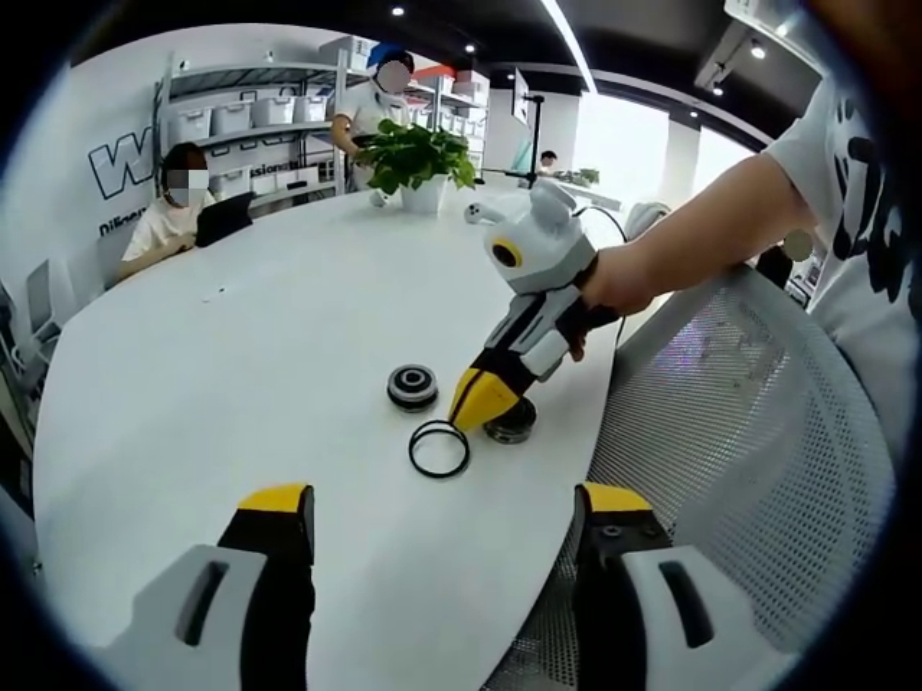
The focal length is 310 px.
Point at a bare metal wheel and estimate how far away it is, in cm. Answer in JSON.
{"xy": [507, 423], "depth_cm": 23.0}
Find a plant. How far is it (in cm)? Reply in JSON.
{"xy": [419, 151], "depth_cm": 70.8}
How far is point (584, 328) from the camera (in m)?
0.213
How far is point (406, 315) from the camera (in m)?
0.377
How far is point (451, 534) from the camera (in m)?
0.170
